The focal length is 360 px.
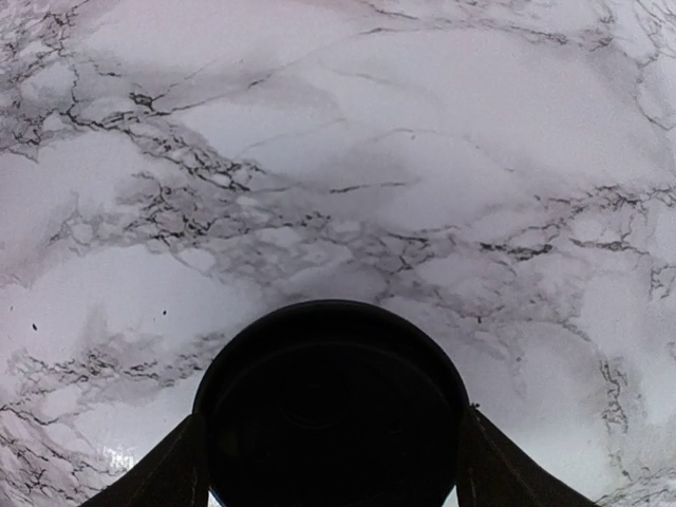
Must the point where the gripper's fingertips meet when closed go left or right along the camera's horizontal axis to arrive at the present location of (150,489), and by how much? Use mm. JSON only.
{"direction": "left", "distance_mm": 38}

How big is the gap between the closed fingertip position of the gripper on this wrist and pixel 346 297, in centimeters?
4.5

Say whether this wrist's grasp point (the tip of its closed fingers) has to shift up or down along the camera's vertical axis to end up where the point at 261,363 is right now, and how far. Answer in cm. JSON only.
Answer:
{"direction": "up", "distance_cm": 2.3}

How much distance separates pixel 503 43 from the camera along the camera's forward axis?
127 mm

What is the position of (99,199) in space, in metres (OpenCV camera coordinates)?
(-0.091, -0.021, 0.125)

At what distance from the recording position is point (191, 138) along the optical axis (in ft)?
0.413

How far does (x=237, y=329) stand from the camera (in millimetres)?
119

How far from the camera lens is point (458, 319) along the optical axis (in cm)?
11.8

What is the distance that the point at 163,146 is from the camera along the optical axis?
0.413 ft

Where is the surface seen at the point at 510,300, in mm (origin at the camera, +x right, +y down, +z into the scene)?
(64, 18, 118)

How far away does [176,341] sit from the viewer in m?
0.119

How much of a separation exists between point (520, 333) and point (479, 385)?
0.024m

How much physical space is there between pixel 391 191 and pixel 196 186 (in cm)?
6.9

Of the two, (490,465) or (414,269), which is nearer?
(490,465)

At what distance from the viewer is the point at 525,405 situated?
114 millimetres

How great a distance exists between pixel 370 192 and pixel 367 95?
0.123ft

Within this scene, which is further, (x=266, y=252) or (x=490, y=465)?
(x=266, y=252)

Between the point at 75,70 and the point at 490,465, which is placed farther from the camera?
the point at 75,70

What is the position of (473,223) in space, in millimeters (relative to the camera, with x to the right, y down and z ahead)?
(50, -9, 121)

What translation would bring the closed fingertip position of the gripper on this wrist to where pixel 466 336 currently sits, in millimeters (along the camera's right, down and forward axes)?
(46, -22, 24)

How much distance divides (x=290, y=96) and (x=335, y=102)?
17mm

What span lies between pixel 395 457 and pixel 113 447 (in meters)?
0.113

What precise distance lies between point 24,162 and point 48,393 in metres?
0.107

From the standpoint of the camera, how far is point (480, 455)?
0.249 feet

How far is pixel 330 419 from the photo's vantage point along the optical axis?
8.7 cm
